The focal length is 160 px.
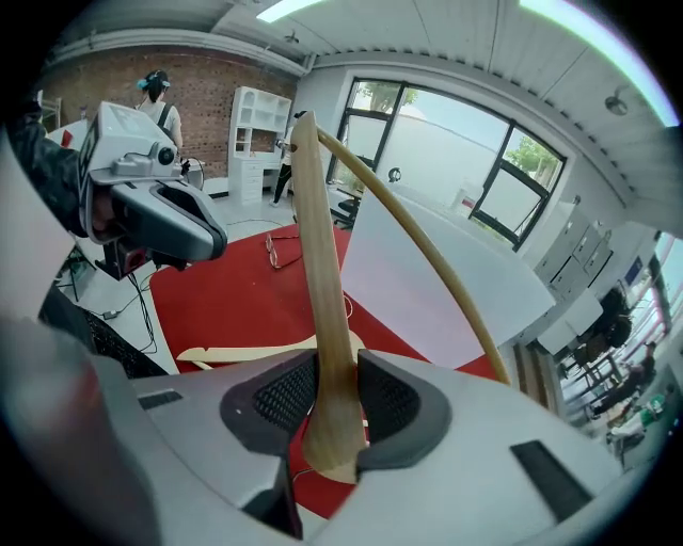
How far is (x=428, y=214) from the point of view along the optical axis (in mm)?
203

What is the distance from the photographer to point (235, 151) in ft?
7.091

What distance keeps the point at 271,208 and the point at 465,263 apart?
3.026 metres

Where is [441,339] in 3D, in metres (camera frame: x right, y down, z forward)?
(0.198, 0.132, 0.261)

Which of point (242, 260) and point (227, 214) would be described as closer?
point (242, 260)

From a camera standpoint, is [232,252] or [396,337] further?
[232,252]

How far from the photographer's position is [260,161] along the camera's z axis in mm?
2334

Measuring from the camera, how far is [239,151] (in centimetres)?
234.6

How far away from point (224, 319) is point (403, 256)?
1.077 ft

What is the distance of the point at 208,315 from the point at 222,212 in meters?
2.651

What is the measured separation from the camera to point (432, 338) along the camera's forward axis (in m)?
0.273

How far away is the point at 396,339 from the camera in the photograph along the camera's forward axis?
312mm

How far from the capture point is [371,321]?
1.102 ft

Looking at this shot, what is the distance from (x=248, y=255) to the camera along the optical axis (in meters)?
0.394

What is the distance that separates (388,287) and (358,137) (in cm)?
337.8

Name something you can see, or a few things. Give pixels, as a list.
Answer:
- wooden clothes hanger [321,245]

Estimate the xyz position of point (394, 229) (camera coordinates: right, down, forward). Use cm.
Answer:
(9.4, -6.4, 24.9)
